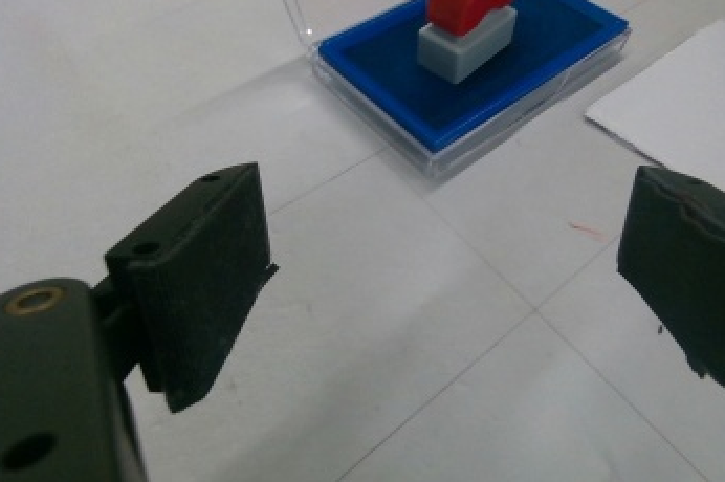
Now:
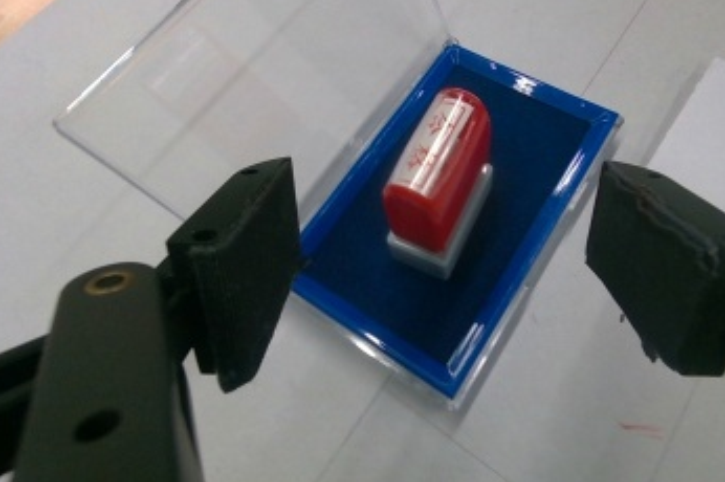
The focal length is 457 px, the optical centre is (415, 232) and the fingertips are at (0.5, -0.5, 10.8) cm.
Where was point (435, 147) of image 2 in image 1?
out of view
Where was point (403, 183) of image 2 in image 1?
out of view
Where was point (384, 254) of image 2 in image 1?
[411, 60]
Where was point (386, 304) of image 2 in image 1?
[401, 87]
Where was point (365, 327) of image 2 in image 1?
[378, 95]
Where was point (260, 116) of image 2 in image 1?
out of view
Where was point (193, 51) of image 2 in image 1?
out of view
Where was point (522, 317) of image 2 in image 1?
[509, 139]
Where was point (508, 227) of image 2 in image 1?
[516, 66]
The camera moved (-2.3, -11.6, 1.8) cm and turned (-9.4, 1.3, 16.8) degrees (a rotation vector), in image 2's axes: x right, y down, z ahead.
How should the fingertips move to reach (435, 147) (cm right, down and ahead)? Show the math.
In image 1: out of view, so can't triangulate
Depth ≈ 13.6 cm
Right of the camera = (x - centre x) × depth / focal length = (435 - 415) × 13.6 / 457 = 0.6 cm
Down from the camera = (y - centre y) × depth / focal length = (147 - 232) × 13.6 / 457 = -2.5 cm
Offset = (right, down, depth) - fingertips = (0.6, -2.5, 13.6) - (0.5, -0.5, 10.8) = (0.1, -2.0, 2.8) cm
Between the fingers? no
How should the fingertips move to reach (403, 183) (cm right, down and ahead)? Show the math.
In image 1: out of view, so can't triangulate
Depth ≈ 13.5 cm
Right of the camera = (x - centre x) × depth / focal length = (403 - 415) × 13.5 / 457 = -0.4 cm
Down from the camera = (y - centre y) × depth / focal length = (183 - 232) × 13.5 / 457 = -1.4 cm
Offset = (right, down, depth) - fingertips = (-0.4, -1.4, 13.5) - (0.5, -0.5, 10.8) = (-0.9, -0.9, 2.7) cm
Between the fingers? no
